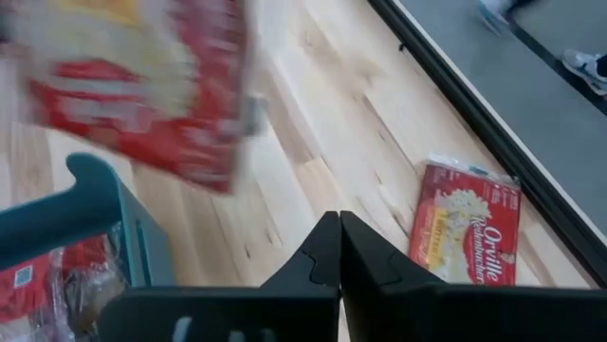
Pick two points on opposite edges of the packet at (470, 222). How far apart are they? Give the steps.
Real span: about 10.5 cm
Edge pixels: (416, 215), (517, 229)
Apparent span = sqrt((517 - 416)^2 + (229 - 215)^2) = 102 px
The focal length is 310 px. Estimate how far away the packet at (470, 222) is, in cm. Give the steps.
Distance = focal length * real span / apparent span = 310 * 10.5 / 102 = 31.9 cm
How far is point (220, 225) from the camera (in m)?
0.335
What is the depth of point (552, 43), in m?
1.694
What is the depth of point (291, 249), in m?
0.324
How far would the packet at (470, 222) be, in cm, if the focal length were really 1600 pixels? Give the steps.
Distance = focal length * real span / apparent span = 1600 * 10.5 / 102 = 164.7 cm
